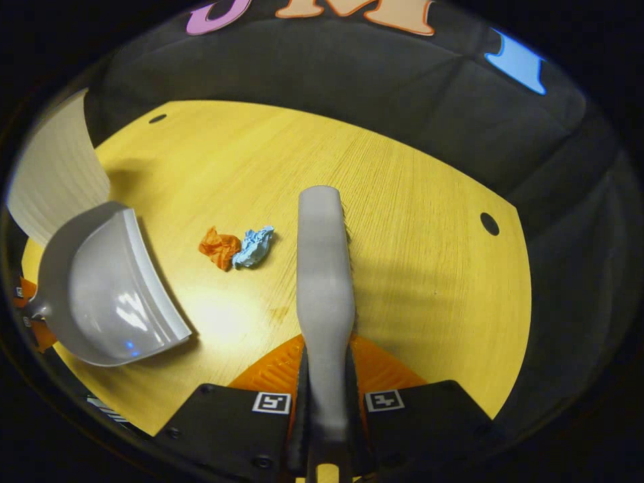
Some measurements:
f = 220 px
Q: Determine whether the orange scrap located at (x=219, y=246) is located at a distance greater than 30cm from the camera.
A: nope
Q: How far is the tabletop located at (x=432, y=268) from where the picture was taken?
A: 23.7cm
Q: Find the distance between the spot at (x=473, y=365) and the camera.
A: 17.5cm
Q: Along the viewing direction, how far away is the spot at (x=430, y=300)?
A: 21.1cm
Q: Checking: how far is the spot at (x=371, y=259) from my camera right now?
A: 22.8cm
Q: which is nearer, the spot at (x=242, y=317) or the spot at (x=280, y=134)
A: the spot at (x=242, y=317)
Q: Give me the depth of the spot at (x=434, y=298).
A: 21.3cm
